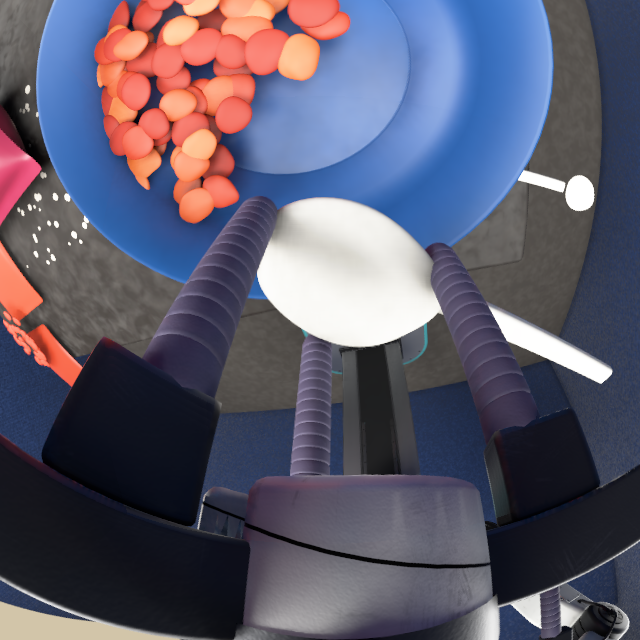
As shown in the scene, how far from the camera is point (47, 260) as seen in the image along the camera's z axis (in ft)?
1.237

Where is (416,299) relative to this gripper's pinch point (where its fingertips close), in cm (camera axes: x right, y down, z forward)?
(3.1, 1.5, -2.2)

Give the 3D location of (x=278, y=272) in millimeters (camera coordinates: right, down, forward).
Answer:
(-18, -21, 121)

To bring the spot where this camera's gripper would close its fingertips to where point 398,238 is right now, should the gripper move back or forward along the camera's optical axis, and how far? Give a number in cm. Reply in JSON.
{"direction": "back", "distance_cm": 3.4}

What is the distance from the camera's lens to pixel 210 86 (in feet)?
0.606

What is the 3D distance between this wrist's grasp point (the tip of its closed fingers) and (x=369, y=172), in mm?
198

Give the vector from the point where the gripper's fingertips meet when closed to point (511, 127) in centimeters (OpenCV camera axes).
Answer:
(14.8, -13.5, 2.1)

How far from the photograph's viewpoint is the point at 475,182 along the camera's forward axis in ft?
0.663

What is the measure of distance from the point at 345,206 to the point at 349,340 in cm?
6.7

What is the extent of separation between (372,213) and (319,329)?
6.2 centimetres

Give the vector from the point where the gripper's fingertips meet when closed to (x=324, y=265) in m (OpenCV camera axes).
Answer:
(-0.008, 0.002, -0.026)

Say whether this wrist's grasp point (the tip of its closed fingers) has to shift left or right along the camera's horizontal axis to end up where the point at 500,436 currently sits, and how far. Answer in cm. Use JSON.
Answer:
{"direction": "right", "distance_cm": 3.3}

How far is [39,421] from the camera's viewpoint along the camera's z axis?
117.4cm

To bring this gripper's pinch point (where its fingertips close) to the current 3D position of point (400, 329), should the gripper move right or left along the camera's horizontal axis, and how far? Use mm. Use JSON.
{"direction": "right", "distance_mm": 29}

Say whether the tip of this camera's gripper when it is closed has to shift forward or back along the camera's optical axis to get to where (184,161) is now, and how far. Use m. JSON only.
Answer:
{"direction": "forward", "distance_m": 0.079}

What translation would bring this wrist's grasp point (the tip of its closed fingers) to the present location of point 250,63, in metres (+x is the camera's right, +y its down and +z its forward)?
(-0.066, -0.185, 0.022)

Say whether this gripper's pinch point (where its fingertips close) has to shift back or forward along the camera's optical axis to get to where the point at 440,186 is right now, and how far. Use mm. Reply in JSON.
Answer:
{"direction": "forward", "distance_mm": 94}

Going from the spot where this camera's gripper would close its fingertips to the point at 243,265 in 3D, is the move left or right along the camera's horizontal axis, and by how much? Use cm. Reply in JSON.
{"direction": "left", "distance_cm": 3.0}

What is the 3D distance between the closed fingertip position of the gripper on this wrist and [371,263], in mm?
32

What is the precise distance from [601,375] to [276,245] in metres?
0.243
